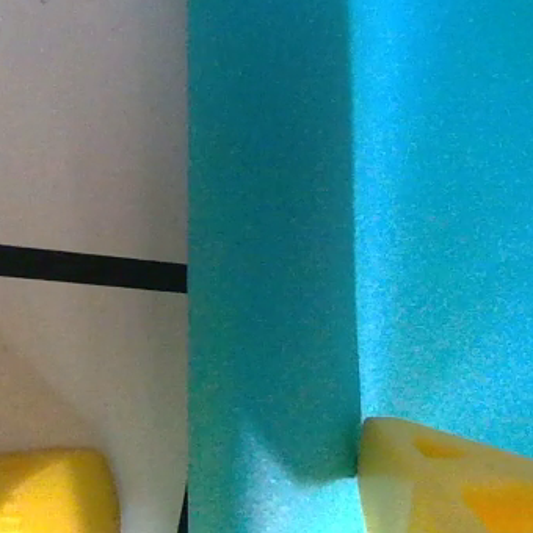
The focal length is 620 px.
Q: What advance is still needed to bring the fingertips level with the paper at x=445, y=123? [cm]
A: I'd say 1.6 centimetres.
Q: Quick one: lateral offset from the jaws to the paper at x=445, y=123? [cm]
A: Maybe 3.2 centimetres to the right.
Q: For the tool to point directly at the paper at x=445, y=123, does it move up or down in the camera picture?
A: I'd say up.
